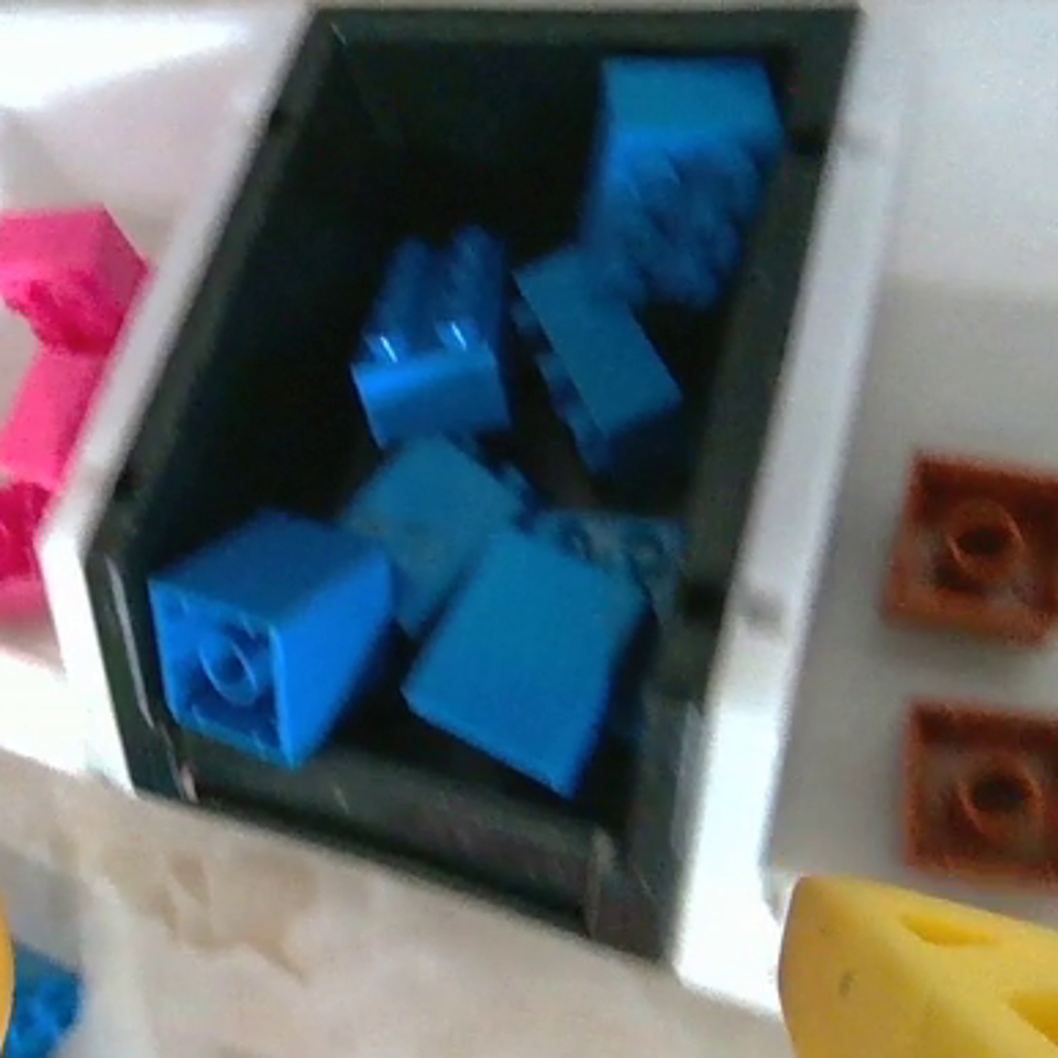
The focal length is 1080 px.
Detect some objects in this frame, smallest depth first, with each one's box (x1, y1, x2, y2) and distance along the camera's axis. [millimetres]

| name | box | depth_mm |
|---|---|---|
| blue toy brick | [403, 532, 647, 795] | 196 |
| blue toy brick | [148, 510, 395, 767] | 200 |
| blue toy brick | [581, 58, 784, 310] | 208 |
| blue toy brick | [532, 510, 685, 617] | 229 |
| blue toy brick | [354, 227, 510, 447] | 234 |
| blue toy brick | [513, 247, 682, 474] | 235 |
| blue toy brick | [340, 439, 526, 636] | 240 |
| black plastic box | [88, 0, 858, 957] | 260 |

